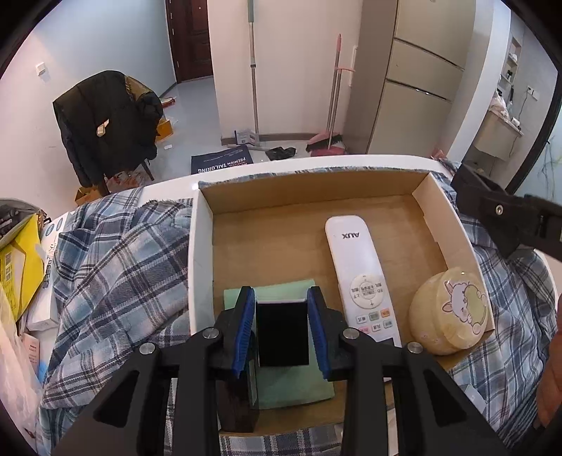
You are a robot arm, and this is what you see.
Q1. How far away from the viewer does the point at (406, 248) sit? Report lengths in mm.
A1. roughly 188 mm

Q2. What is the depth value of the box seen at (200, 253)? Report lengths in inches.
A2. roughly 5.9 in

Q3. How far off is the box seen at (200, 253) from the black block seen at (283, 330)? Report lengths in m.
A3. roughly 0.082 m

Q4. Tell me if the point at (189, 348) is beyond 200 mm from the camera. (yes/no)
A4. no

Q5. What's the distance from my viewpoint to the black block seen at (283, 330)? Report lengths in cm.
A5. roughly 11.2 cm

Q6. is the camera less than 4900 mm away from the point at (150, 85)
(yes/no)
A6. yes

